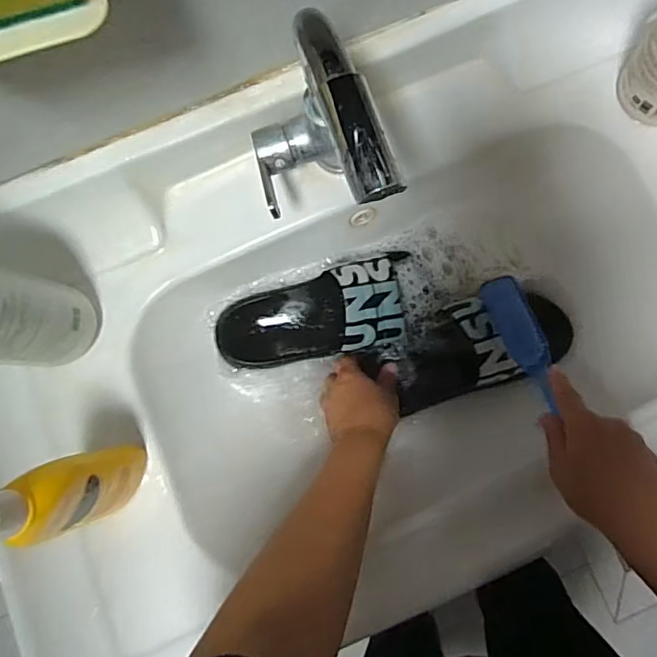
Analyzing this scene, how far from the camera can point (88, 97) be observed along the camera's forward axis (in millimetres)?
471

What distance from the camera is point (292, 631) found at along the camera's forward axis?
378 mm

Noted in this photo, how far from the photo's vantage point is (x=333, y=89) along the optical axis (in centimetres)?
29.4

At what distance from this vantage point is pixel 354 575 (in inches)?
17.51

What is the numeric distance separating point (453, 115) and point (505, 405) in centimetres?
30.1

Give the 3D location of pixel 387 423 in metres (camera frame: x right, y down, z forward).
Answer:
(0.058, 0.086, 0.529)

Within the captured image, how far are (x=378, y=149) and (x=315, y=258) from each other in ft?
1.243

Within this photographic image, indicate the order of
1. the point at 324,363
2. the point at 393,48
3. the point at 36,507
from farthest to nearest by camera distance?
the point at 324,363
the point at 393,48
the point at 36,507

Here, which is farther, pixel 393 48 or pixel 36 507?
pixel 393 48

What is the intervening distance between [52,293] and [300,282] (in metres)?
0.247

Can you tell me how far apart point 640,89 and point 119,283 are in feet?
1.761

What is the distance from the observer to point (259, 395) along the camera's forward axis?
63.5 cm

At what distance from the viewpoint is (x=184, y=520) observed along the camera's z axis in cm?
56.6

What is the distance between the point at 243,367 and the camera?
2.103ft

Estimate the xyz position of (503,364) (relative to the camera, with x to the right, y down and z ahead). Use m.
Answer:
(0.179, 0.035, 0.553)

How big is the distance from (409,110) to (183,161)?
223 millimetres

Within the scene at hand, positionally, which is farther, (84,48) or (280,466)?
(280,466)

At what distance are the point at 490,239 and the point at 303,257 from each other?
0.714 feet

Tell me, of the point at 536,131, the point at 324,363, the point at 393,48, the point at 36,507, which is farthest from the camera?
the point at 324,363

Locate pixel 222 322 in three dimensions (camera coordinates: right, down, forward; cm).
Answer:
(-11.1, -1.0, 64.2)

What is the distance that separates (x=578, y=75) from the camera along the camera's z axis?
0.544 meters

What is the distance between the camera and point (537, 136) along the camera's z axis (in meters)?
0.569

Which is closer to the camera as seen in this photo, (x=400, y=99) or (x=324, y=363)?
(x=400, y=99)
